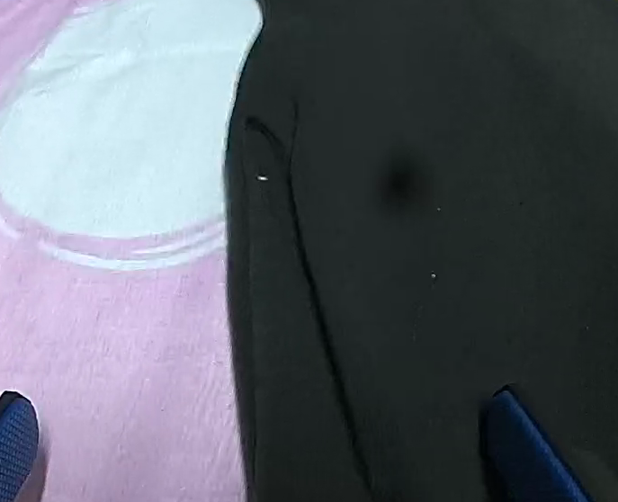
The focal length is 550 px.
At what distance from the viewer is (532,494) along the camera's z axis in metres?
0.093

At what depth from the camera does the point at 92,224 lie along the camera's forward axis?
0.147 meters

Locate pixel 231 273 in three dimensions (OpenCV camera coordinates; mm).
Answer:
(-19, 6, 138)

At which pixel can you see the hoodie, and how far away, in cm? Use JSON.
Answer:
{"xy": [487, 167], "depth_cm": 15.2}

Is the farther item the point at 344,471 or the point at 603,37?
the point at 603,37

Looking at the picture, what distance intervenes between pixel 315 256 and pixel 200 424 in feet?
0.160

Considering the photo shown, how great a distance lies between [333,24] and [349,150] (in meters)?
0.066

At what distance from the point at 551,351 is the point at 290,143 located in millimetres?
91

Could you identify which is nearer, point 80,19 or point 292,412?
point 292,412

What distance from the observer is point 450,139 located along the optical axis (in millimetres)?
158

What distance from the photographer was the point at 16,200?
0.504ft

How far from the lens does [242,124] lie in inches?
6.38

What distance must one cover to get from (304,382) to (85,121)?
0.116 m

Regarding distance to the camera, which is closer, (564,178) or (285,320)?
(285,320)

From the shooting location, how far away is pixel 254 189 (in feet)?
0.483

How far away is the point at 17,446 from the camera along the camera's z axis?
0.099 metres

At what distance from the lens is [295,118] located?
163 mm

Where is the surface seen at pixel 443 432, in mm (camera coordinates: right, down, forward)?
(30, 39, 113)
